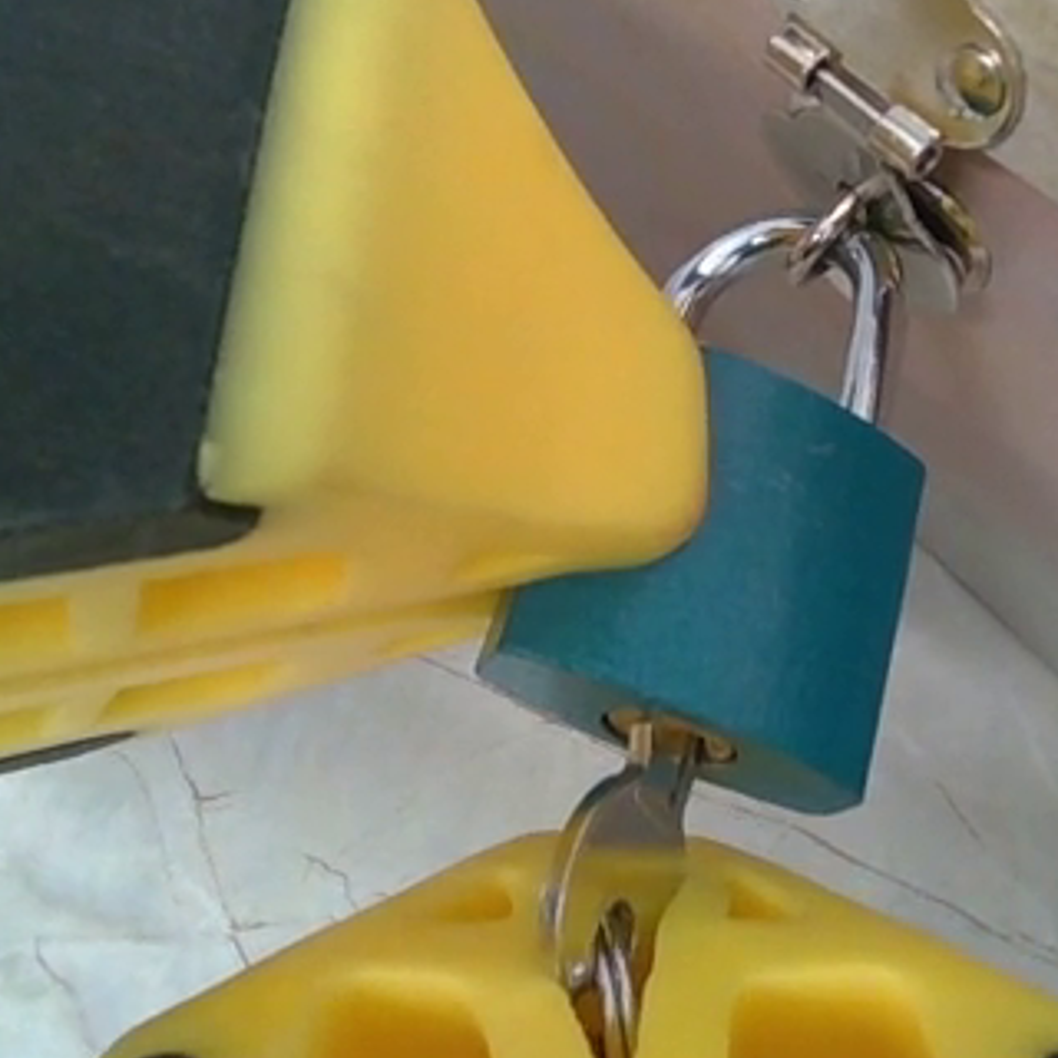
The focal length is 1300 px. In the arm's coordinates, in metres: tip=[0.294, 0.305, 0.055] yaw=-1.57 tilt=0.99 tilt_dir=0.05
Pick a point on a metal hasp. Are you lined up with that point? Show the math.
Metal hasp: pixel (900, 71)
Spot straight below the gripper: (617, 914)
Error right in the picture ~ 0.023 m
Error up in the picture ~ 0.052 m
Picture right, in the arm's axes = (cos(yaw), sin(yaw)) = (cos(-1.57), sin(-1.57)) = (0.001, -1.000)
Picture up, in the arm's axes = (-sin(yaw), cos(yaw)) = (1.000, 0.001)
Move = error right * picture right + error up * picture up = 0.023 * (0.001, -1.000) + 0.052 * (1.000, 0.001) = (0.052, -0.023) m
Goal = tip + move = (0.294, 0.305) + (0.052, -0.023) = (0.346, 0.282) m
Distance to move = sqrt(0.052**2 + (-0.023)**2) = 0.057 m
Lined up (within 0.02 m)? 0.057 >= 0.02, so no
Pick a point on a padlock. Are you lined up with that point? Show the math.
Padlock: pixel (748, 636)
Spot straight below the gripper: (617, 914)
Error right in the picture ~ 0.009 m
Error up in the picture ~ 0.012 m
Picture right, in the arm's axes = (cos(yaw), sin(yaw)) = (cos(-1.57), sin(-1.57)) = (0.001, -1.000)
Picture up, in the arm's axes = (-sin(yaw), cos(yaw)) = (1.000, 0.001)
Move = error right * picture right + error up * picture up = 0.009 * (0.001, -1.000) + 0.012 * (1.000, 0.001) = (0.012, -0.009) m
Goal = tip + move = (0.294, 0.305) + (0.012, -0.009) = (0.306, 0.296) m
Distance to move = sqrt(0.012**2 + (-0.009)**2) = 0.015 m
Lined up (within 0.02 m)? 0.015 < 0.02, so yes
